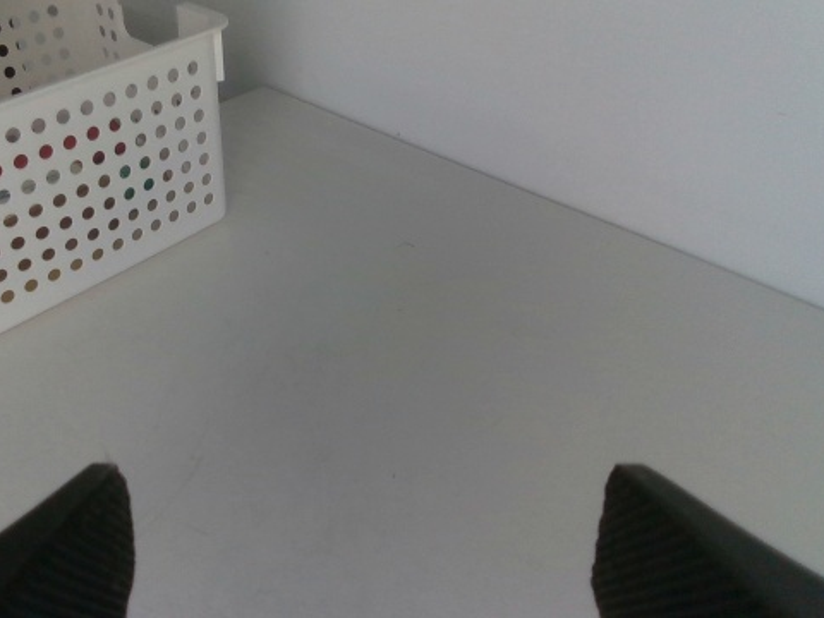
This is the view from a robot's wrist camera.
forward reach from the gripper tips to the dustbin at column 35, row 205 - 35 centimetres
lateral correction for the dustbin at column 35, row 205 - left
